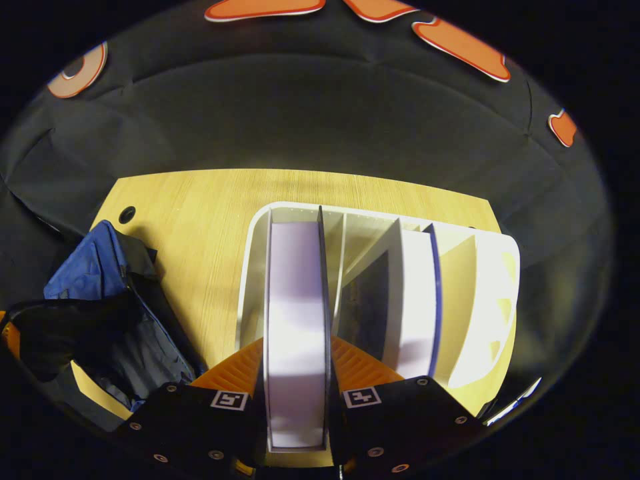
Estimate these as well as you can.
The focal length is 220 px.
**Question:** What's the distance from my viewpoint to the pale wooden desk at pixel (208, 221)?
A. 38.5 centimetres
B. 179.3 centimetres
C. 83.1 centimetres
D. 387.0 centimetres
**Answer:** A. 38.5 centimetres

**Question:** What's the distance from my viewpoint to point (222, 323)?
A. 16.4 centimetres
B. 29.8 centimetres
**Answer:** B. 29.8 centimetres

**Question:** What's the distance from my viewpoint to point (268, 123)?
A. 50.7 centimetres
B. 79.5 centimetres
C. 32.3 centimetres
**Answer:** C. 32.3 centimetres

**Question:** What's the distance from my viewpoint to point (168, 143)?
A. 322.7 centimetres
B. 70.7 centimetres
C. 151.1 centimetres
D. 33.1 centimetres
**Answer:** D. 33.1 centimetres

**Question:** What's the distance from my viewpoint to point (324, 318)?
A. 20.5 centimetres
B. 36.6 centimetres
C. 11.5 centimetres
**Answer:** C. 11.5 centimetres

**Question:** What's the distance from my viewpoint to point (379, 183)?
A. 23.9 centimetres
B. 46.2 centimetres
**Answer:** B. 46.2 centimetres

